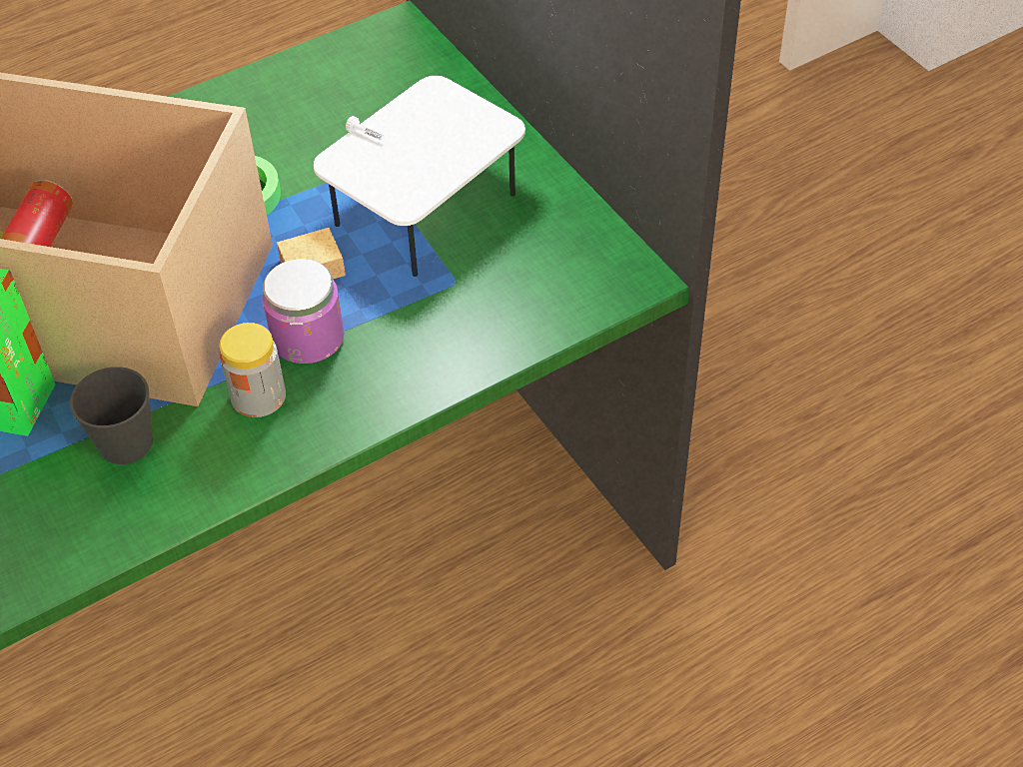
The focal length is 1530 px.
depth from camera for the point at (x=1005, y=345)
Report lengths in cm. No need to be exact. Write numbers in words.
Two hundred fifty-seven centimetres.

Please compute the straight-line distance between the cup at (x=114, y=405) and the bolt at (x=363, y=129). Report lengths in cm. No need to be exact. Write numbers in words.
Forty-five centimetres.

What depth does the camera see the bolt at (x=363, y=129) at in cm? No need to be exact. Write numbers in words.
One hundred eighty-five centimetres.

